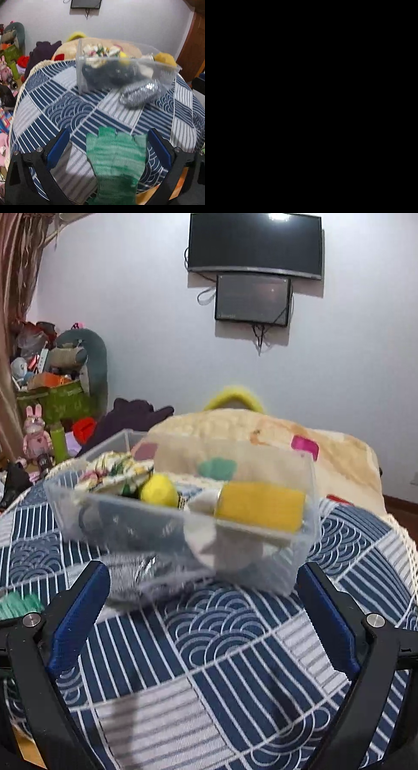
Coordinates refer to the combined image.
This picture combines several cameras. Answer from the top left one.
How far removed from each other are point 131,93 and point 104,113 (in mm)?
57

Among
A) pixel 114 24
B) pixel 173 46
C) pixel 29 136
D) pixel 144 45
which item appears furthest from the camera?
pixel 173 46

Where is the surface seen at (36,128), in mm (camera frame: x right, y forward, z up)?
(-113, 132, -43)

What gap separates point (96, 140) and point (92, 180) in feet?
0.184

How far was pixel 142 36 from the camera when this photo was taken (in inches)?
50.52

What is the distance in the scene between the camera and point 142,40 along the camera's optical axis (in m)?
1.349

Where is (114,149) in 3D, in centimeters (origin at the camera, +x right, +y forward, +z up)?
(1.3, 9.9, -5.3)

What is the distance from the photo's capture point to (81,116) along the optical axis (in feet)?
0.517

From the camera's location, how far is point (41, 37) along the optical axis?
3.248ft

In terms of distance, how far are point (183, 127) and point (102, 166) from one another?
0.589ft

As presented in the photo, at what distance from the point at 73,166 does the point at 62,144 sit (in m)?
0.043

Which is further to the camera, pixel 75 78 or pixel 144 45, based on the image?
pixel 144 45

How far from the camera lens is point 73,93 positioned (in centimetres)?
18.8

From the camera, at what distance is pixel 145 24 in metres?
1.099

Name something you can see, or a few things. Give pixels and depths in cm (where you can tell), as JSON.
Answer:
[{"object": "silver steel-wool scrubber", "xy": [138, 94], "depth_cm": 15.8}, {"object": "green mesh glove", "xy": [116, 157]}, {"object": "clear plastic bin", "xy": [124, 69]}, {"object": "wooden door", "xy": [200, 39]}, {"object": "blue patterned tablecloth", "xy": [64, 110], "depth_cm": 16.1}]

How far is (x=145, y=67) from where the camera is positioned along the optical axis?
16.7 cm

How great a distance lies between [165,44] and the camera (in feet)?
4.591

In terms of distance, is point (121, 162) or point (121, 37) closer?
point (121, 162)
